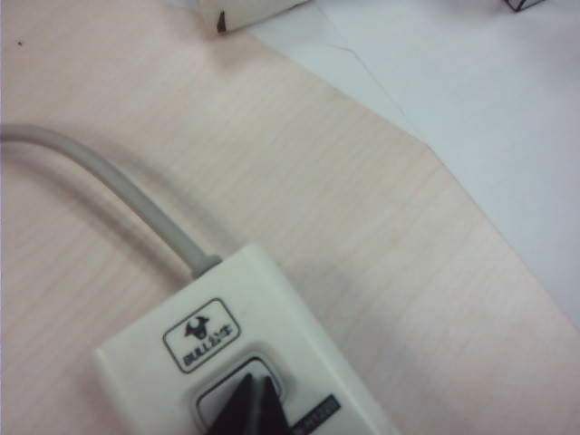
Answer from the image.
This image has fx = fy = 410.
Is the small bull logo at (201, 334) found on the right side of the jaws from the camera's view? No
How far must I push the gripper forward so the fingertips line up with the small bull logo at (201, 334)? Around 0.7 inches
